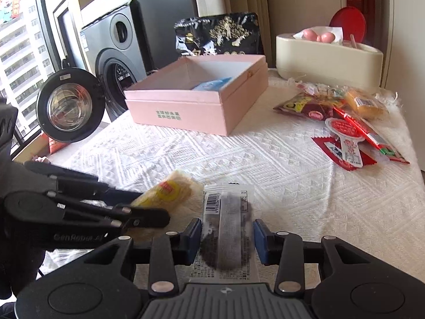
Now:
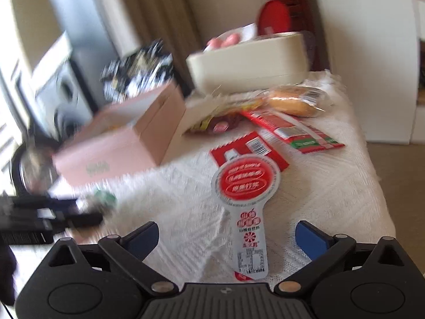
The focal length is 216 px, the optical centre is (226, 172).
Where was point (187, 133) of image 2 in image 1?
[278, 111]
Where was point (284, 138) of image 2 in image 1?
[376, 144]
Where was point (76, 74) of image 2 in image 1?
[134, 18]
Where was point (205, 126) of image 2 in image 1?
[299, 110]
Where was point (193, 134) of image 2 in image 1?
[284, 113]
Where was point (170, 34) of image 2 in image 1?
[249, 6]
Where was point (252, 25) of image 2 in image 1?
[341, 29]
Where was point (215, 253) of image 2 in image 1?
[327, 223]
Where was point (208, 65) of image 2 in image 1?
[297, 52]
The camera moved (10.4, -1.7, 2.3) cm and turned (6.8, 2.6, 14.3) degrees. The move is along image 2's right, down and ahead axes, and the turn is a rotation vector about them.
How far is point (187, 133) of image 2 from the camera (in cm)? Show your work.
Match in image 1: (278, 111)
Lens distortion: small
Corrected for the turn = (278, 111) rotated by (-6.8, -2.6, -14.3) degrees = (254, 129)
Parallax in x = 254 − 187 = 67 px
Pixels from centre = 254 − 226 = 28 px
Depth = (focal length × move right − pixels from centre × move ahead) / parallax = (216 × 10.4 − 28 × 2.3) / 67 = (2246.4 − 64.4) / 67 = 2182 / 67 = 32.6 cm
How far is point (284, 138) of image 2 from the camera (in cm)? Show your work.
Match in image 1: (376, 144)
Lens distortion: too large to triangulate
Estimated depth ≈ 20.5 cm
